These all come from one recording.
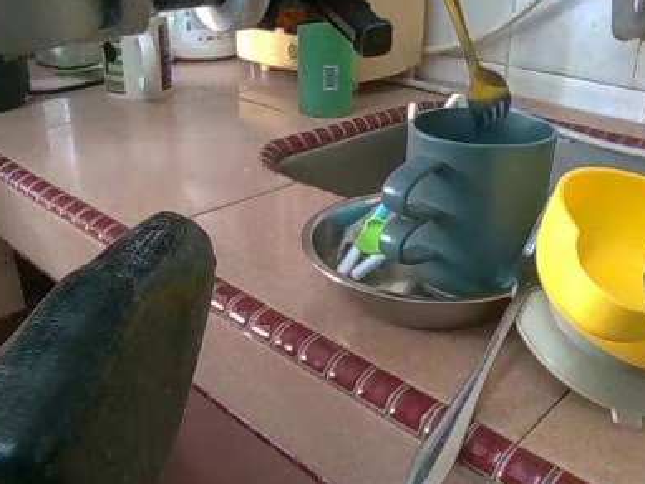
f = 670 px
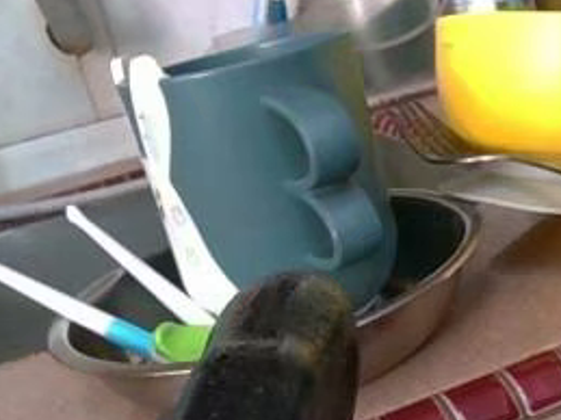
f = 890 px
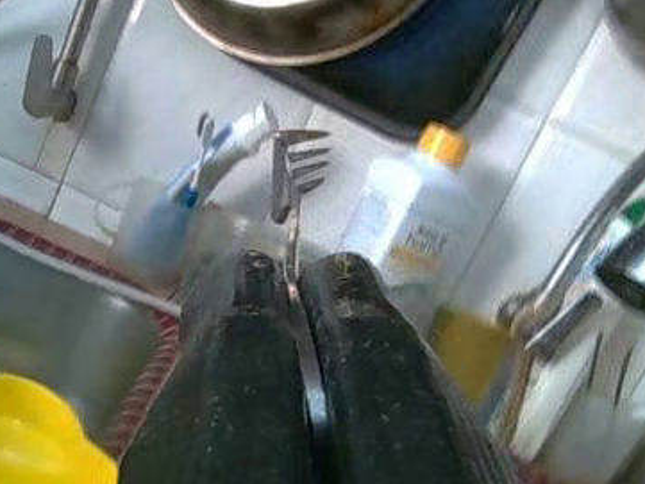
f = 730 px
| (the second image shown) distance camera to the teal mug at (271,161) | 26.7 centimeters |
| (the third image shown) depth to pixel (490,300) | 69.3 centimeters |
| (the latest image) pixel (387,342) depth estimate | 7.3 centimeters |
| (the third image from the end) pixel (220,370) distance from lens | 39.6 centimeters |
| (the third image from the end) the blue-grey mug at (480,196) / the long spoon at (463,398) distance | 10.1 centimeters |
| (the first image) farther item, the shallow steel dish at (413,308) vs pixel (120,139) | Pixel (120,139) |
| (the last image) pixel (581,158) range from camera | 66.9 centimeters |
